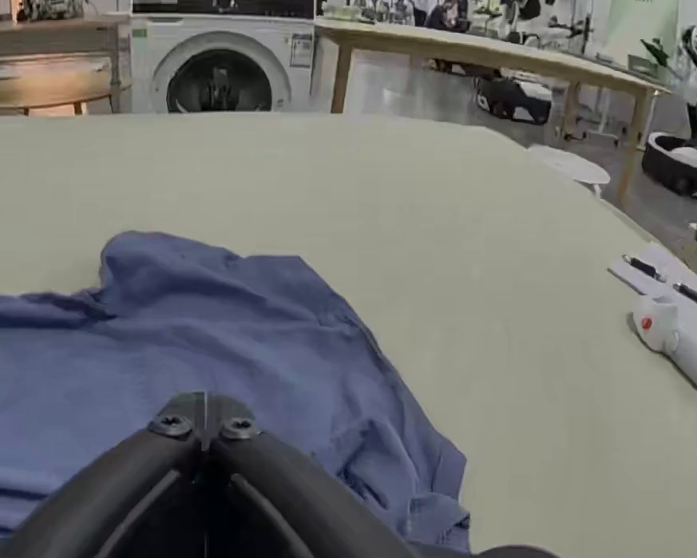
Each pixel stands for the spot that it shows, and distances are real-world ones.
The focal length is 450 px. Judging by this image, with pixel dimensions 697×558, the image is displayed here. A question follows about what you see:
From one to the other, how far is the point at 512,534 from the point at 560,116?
4605 mm

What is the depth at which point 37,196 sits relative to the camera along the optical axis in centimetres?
46.3

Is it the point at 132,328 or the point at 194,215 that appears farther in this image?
the point at 194,215

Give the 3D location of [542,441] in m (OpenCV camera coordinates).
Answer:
(0.150, 0.121, 0.318)

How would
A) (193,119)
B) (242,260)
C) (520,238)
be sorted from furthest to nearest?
(193,119)
(520,238)
(242,260)

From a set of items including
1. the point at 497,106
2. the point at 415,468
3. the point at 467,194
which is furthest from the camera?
the point at 497,106

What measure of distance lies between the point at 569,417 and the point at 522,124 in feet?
13.509

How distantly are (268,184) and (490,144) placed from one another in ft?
1.852

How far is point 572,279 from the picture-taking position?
513 mm

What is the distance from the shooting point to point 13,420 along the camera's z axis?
232 millimetres

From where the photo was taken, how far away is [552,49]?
144.67 inches

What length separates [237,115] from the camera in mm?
863

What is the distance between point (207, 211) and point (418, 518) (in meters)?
0.400

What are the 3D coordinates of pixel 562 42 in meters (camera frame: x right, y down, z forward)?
(2.135, -1.996, 3.639)

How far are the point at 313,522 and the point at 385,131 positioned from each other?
35.32 inches

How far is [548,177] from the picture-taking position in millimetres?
812

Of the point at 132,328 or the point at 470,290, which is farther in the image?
the point at 470,290

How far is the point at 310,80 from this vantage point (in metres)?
1.365

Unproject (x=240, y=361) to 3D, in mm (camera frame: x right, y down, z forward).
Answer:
(-74, 60, 316)

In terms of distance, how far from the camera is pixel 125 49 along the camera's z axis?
3.790 ft

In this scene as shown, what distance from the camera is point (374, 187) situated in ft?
2.112

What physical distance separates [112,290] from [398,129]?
747 millimetres

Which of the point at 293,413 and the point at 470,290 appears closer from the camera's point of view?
the point at 293,413
